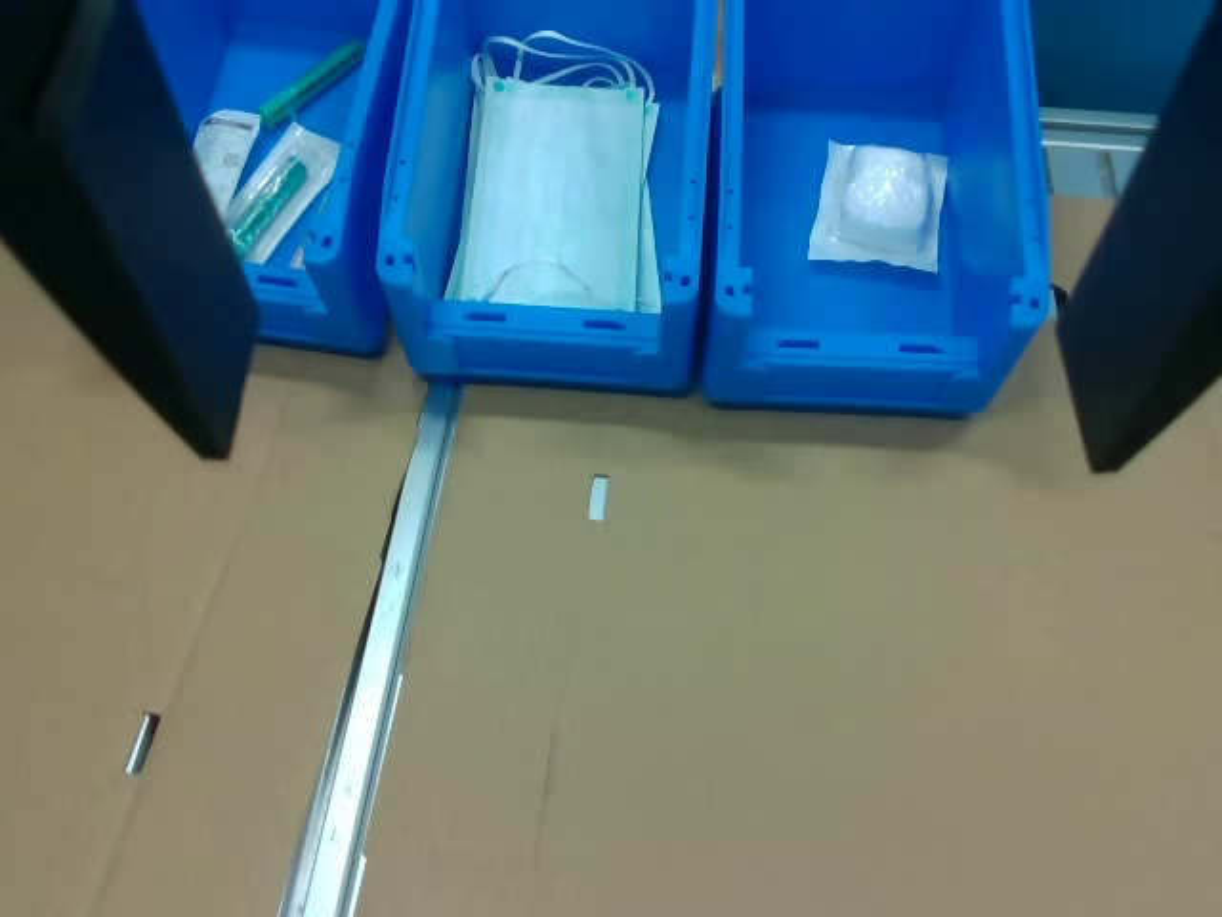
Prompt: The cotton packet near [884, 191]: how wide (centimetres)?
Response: I'd put it at 6.6 centimetres.

